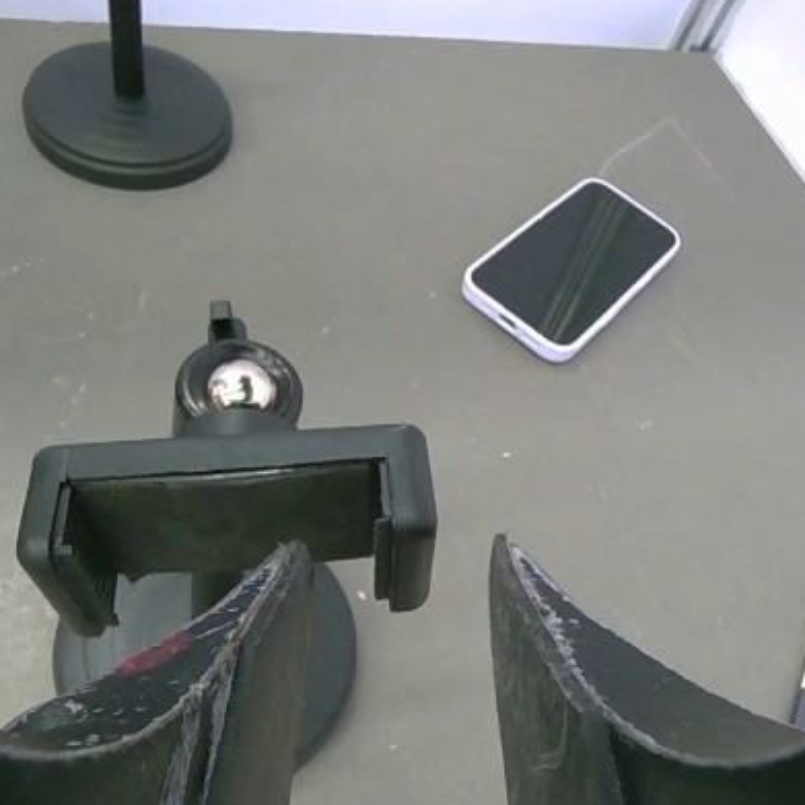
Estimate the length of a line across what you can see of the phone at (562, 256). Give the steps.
Actual size ~ 7.8 cm
Edges: (527, 221), (617, 311)
Size in pixels = sqrt((617 - 527)**2 + (311 - 221)**2) = 127 px
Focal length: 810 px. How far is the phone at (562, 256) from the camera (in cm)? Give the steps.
Distance = focal length * actual size / size in pixels = 810 * 7.8 / 127 = 49.7 cm
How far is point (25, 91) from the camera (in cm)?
43.5
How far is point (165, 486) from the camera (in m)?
0.141
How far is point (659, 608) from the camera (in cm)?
37.5
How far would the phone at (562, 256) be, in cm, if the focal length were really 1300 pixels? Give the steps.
Distance = focal length * actual size / size in pixels = 1300 * 7.8 / 127 = 79.8 cm
